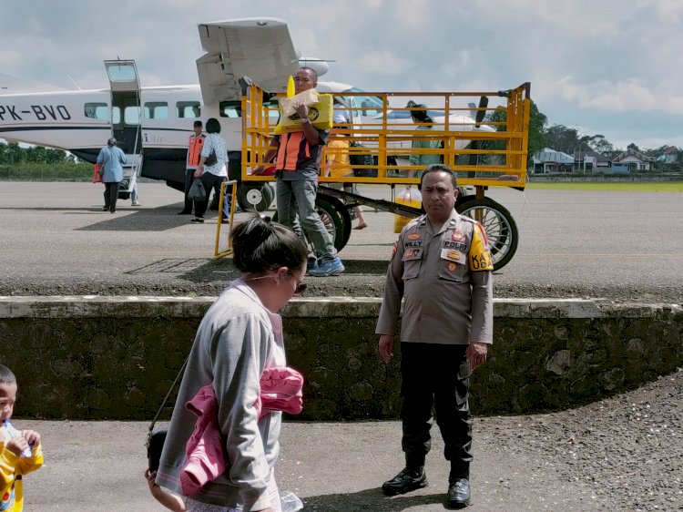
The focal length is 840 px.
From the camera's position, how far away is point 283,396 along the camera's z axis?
9.14 ft

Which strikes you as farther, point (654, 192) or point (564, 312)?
point (654, 192)

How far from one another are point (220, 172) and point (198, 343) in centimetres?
1342

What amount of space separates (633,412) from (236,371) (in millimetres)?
4974

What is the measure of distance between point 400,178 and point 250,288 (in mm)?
6242

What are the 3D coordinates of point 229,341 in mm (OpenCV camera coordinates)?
(-346, 264, 2611)

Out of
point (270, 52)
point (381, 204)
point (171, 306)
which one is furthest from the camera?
point (270, 52)

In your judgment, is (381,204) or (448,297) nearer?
(448,297)

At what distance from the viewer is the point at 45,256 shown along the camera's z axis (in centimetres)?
1009

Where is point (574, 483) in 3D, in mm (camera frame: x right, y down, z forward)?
(1544, 1508, 5594)

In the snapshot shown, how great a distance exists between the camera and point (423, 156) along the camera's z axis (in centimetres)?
1046

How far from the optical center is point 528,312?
690 centimetres

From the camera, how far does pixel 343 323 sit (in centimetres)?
693

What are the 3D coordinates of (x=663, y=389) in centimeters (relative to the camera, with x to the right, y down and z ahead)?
(264, 110, 692)

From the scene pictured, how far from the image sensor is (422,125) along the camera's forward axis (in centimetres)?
895

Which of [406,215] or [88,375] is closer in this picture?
[88,375]

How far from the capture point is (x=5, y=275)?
845 cm

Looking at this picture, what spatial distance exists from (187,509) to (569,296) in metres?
5.65

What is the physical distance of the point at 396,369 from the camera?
7047 millimetres

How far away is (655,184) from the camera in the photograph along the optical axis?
70.4 m

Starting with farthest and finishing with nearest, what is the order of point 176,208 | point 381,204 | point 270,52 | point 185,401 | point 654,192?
point 654,192, point 176,208, point 270,52, point 381,204, point 185,401

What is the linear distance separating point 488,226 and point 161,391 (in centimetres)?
400

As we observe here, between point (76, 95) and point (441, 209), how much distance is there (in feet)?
67.2
